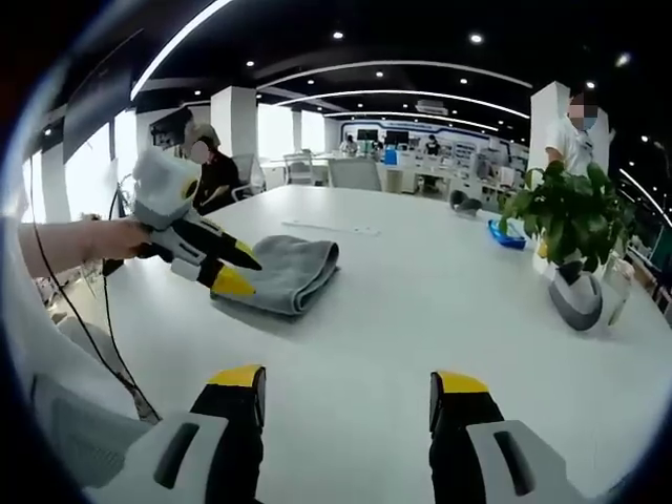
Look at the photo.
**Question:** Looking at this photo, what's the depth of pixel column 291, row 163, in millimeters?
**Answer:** 2871 millimeters

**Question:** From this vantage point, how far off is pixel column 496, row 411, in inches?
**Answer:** 2.3 inches

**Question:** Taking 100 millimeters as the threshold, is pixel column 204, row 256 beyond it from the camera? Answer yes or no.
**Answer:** Yes

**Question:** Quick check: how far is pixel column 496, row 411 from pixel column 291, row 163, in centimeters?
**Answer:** 330.1 centimeters

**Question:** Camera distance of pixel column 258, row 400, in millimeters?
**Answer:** 79 millimeters

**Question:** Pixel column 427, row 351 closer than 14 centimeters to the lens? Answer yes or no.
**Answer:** No

